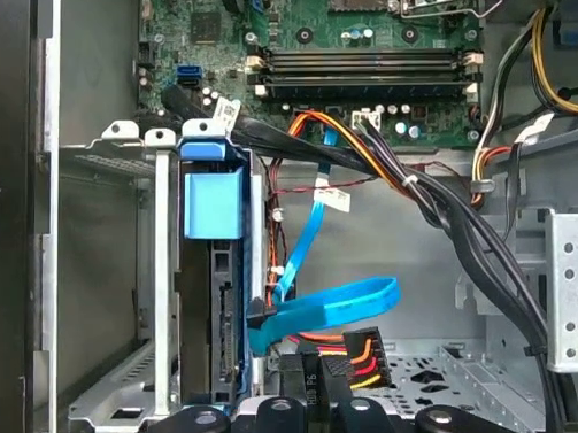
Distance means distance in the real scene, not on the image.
Q: Straight-line distance, the point at (245, 123) to the point at (364, 219)? Reply in plain English.
A: roughly 130 mm
Q: Estimate depth: the point at (487, 270). Reply in plain English.
A: 216 mm from the camera.
Q: If I'm looking through this camera, how far away is the point at (245, 123)? Reply in plain English.
A: That's 255 mm.
Q: Is it the case that the point at (392, 44) is closer to the camera than the point at (236, 190)?
A: nope
Q: The point at (297, 25) is how far from the point at (371, 52)? Reply in plain English.
A: Straight line: 57 mm.
